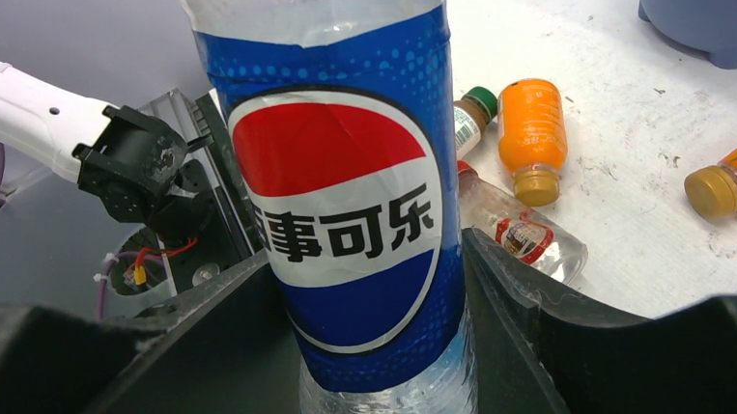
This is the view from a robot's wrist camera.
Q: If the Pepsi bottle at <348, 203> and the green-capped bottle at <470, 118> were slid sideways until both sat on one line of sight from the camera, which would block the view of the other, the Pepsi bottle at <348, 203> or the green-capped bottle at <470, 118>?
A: The Pepsi bottle
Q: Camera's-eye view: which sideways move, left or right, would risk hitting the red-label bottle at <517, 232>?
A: Right
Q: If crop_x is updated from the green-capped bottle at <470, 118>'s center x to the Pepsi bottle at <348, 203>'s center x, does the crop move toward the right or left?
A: Left
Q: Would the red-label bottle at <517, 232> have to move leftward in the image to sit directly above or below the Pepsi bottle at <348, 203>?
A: Yes
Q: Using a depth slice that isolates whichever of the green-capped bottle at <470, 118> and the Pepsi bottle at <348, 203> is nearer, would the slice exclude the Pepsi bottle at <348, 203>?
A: No
